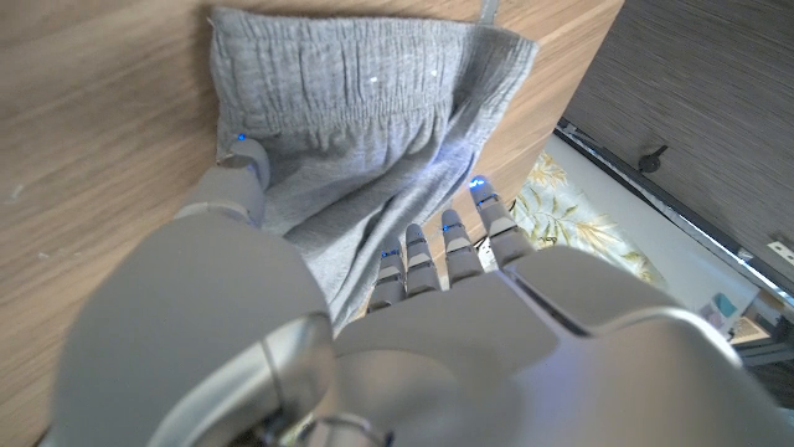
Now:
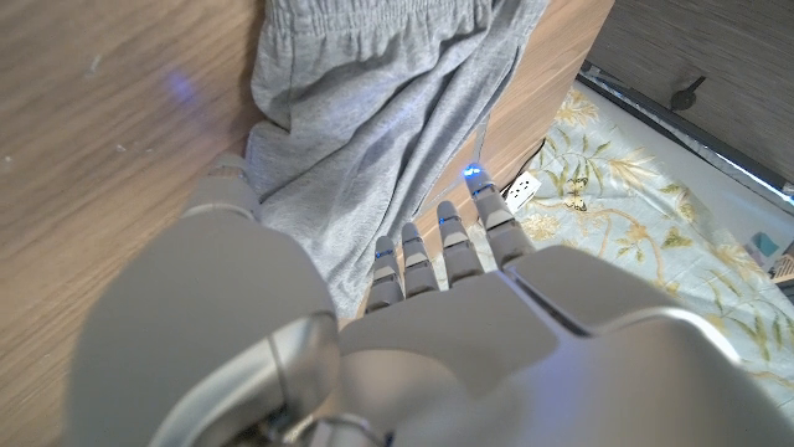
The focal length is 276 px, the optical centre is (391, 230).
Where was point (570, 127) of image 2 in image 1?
[541, 187]
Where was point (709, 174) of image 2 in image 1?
[673, 233]
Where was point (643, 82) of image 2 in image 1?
[614, 144]
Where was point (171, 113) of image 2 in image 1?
[104, 222]
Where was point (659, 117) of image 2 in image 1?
[628, 176]
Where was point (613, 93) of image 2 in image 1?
[587, 150]
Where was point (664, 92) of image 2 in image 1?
[632, 155]
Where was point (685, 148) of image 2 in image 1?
[651, 206]
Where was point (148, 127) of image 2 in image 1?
[76, 235]
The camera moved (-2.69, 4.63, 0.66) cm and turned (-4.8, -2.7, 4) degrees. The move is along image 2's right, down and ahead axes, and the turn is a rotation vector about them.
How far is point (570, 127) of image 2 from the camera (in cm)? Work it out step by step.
In image 1: (541, 187)
Lens distortion: small, but non-square pixels can throw off triangulation
Depth ≈ 69.3 cm
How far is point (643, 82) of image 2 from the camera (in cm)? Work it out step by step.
In image 1: (614, 144)
Lens distortion: small, but non-square pixels can throw off triangulation
Depth ≈ 138.8 cm
